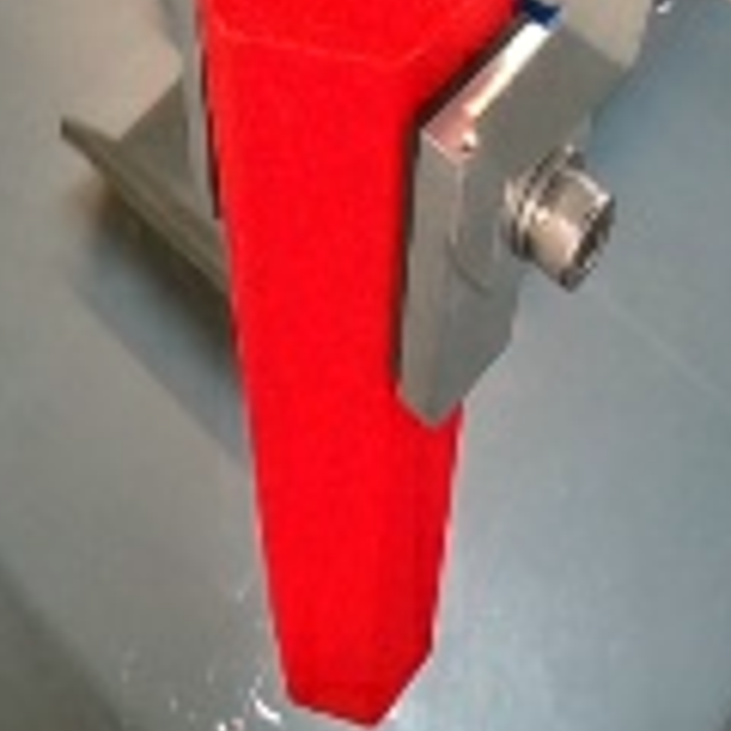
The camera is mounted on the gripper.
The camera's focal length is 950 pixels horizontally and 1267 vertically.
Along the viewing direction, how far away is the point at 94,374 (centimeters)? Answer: 40.1 cm.
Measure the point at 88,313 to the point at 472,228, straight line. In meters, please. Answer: 0.329 m.
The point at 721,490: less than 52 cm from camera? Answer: Yes.
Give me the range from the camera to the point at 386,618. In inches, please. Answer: 7.2 in.
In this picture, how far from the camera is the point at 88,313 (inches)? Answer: 16.3 in.
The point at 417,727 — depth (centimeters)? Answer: 34.7 cm.
